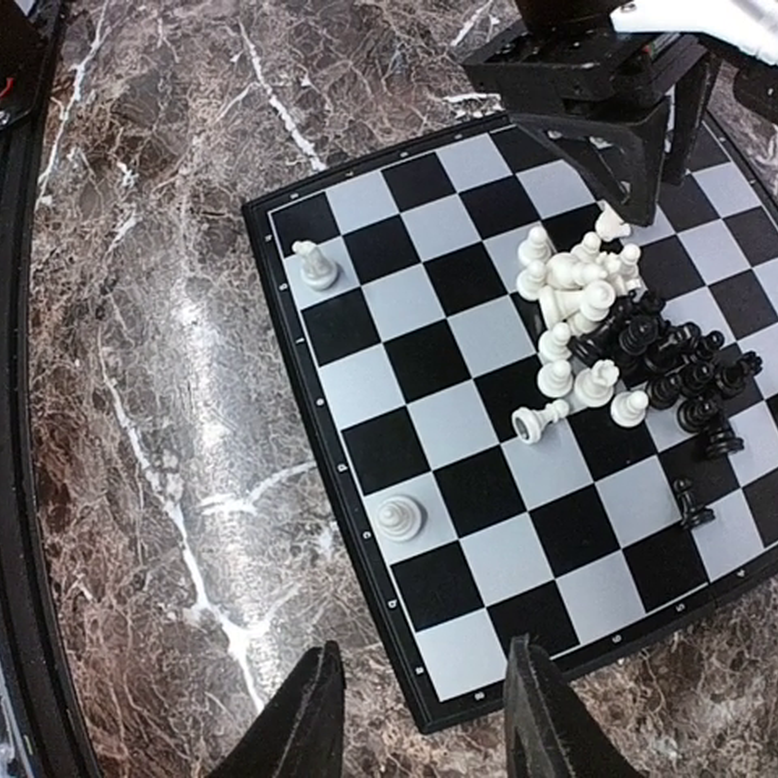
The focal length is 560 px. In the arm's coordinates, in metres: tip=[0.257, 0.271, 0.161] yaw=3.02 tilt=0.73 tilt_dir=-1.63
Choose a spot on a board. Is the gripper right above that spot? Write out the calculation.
Board: at (555, 542)
Going straight down, the gripper lands at: (443, 601)
Offset right in the image ≈ 0.047 m
Offset up in the image ≈ 0.024 m
Image right, in the arm's axes = (cos(yaw), sin(yaw)) = (cos(3.02), sin(3.02)) = (-0.993, 0.121)
Image up, in the arm's axes = (-sin(yaw), cos(yaw)) = (-0.121, -0.993)
Move = offset right × image right + offset up × image up = 0.047 × (-0.993, 0.121) + 0.024 × (-0.121, -0.993) = (-0.050, -0.018) m
Target = tip + move = (0.257, 0.271) + (-0.050, -0.018) = (0.207, 0.253) m
Length of the move = √((-0.050)² + (-0.018)²) = 0.053 m
Lined up (within 0.02 m)? 0.053 ≥ 0.02, so no
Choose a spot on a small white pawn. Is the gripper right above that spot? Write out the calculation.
Small white pawn: at (529, 422)
Going straight down, the gripper lands at: (443, 601)
Offset right in the image ≈ 0.035 m
Offset up in the image ≈ 0.073 m
Image right, in the arm's axes = (cos(yaw), sin(yaw)) = (cos(3.02), sin(3.02)) = (-0.993, 0.121)
Image up, in the arm's axes = (-sin(yaw), cos(yaw)) = (-0.121, -0.993)
Move = offset right × image right + offset up × image up = 0.035 × (-0.993, 0.121) + 0.073 × (-0.121, -0.993) = (-0.044, -0.068) m
Target = tip + move = (0.257, 0.271) + (-0.044, -0.068) = (0.213, 0.203) m
Length of the move = √((-0.044)² + (-0.068)²) = 0.081 m
Lined up (within 0.02 m)? 0.081 ≥ 0.02, so no
